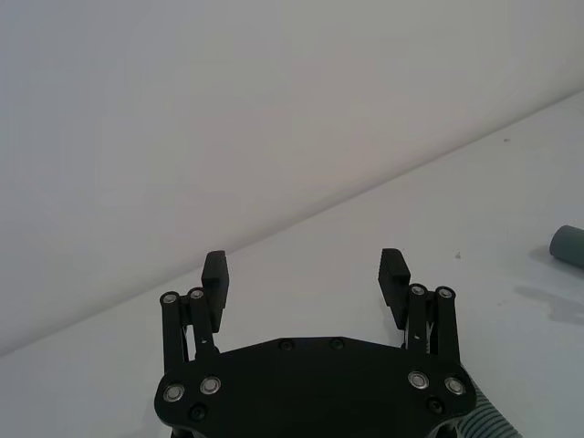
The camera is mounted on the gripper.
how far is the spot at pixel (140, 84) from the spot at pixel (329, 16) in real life 20.6 centimetres
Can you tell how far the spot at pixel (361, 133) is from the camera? 45.6 centimetres
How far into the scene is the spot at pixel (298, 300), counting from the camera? 34.7 centimetres
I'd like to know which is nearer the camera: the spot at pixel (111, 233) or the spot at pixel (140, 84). the spot at pixel (140, 84)
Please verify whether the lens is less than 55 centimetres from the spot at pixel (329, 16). yep
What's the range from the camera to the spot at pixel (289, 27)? 36.7 centimetres
